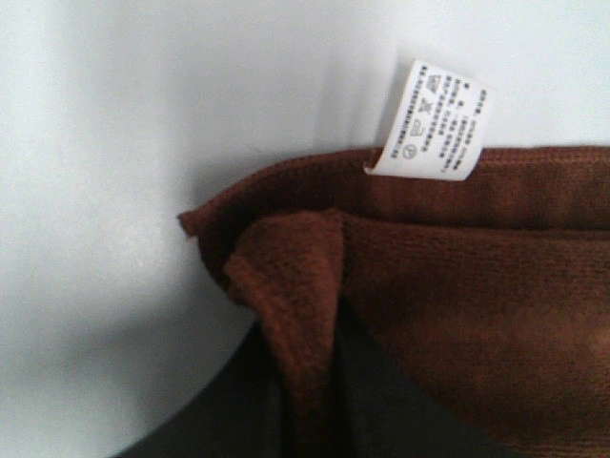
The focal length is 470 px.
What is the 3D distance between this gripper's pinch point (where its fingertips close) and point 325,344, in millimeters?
31

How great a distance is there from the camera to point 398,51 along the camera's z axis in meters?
0.125

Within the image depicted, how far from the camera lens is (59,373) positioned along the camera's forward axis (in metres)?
0.115

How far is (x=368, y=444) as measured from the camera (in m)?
0.061

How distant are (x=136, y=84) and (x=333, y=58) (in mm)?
49

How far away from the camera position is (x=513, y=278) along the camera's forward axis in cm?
13.3

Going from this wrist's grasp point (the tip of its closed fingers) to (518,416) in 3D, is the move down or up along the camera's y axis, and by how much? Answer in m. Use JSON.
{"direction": "down", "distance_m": 0.027}

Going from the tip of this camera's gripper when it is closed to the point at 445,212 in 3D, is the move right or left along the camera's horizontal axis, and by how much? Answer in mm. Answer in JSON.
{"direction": "right", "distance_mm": 41}

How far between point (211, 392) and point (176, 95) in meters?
0.070

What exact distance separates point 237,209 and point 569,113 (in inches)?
3.92

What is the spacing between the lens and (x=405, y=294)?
0.130 meters

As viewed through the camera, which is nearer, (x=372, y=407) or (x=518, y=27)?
(x=372, y=407)

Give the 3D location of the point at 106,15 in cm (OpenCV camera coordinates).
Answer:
(-4.6, -4.5, 11.1)

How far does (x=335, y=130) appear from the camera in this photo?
12.3 cm

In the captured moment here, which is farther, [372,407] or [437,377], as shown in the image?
[437,377]

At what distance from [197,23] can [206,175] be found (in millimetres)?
37

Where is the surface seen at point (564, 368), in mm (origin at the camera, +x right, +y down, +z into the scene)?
(75, 46, 137)

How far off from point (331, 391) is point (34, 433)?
3.01 inches

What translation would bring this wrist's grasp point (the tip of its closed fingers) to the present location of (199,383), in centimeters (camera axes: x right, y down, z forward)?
(-2.7, 1.4, 0.2)

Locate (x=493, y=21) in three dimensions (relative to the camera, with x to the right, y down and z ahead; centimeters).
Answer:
(5.2, -5.1, 13.0)

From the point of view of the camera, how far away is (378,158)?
0.127 meters

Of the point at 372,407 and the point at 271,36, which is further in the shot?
the point at 271,36

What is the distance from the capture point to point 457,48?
12.9cm

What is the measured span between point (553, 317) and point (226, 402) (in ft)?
0.341

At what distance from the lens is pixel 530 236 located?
0.448 ft
